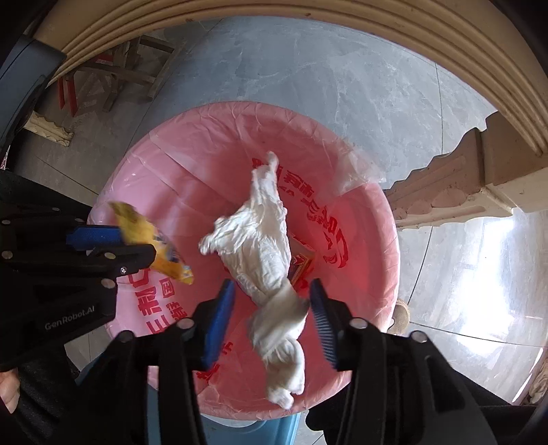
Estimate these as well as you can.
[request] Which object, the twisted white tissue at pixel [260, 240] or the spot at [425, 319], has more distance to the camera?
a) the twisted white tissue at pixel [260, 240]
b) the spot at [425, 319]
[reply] b) the spot at [425, 319]
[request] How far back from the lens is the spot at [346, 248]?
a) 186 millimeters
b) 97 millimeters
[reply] a) 186 millimeters
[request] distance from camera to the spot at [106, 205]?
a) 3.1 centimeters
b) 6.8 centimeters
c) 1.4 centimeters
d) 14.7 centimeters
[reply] d) 14.7 centimeters
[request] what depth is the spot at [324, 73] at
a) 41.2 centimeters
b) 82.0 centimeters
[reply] a) 41.2 centimeters
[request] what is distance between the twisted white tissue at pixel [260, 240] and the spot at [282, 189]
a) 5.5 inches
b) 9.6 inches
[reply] a) 5.5 inches
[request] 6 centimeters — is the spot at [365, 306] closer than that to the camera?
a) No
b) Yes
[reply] a) No
